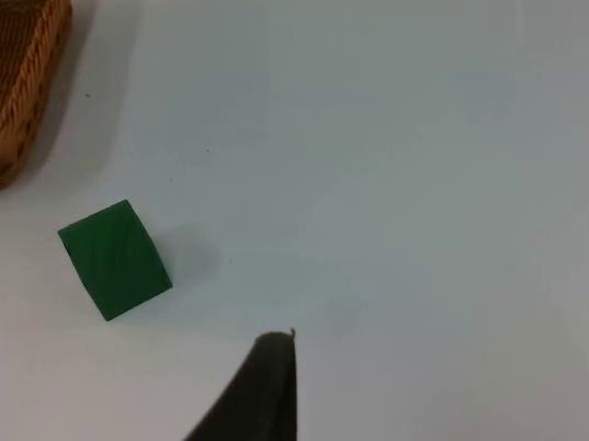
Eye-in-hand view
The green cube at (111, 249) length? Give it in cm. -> 6.8 cm
